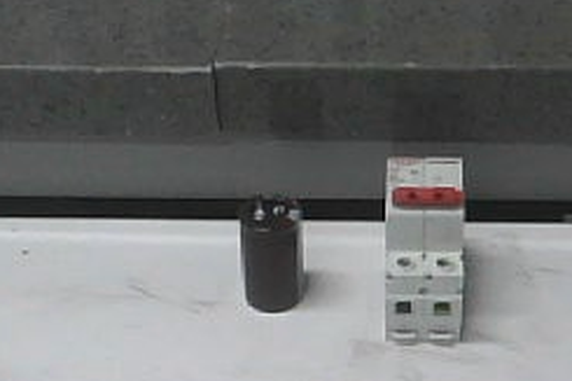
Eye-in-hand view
### How wide should I open the fingers to get around the breaker?
around 3.5 centimetres

### Measure the breaker for me, longest side.
around 8.6 centimetres

